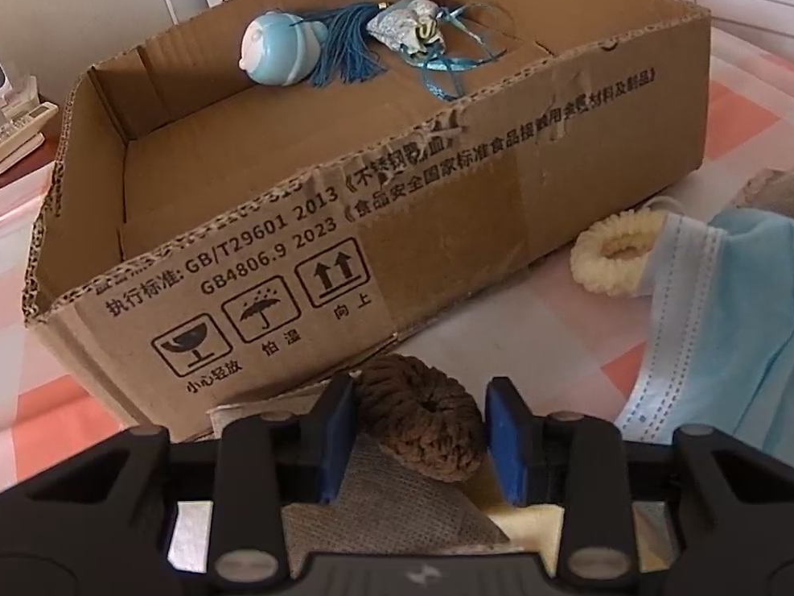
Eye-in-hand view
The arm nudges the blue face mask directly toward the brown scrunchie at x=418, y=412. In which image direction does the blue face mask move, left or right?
left
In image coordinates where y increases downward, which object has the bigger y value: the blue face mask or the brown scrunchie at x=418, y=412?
the brown scrunchie
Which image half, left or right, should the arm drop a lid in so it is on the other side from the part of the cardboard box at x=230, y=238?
right
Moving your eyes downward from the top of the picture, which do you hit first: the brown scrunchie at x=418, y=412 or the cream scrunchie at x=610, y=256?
the cream scrunchie
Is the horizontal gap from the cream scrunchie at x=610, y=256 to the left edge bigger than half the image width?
yes
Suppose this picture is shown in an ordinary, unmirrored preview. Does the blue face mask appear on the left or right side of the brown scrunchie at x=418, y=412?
right
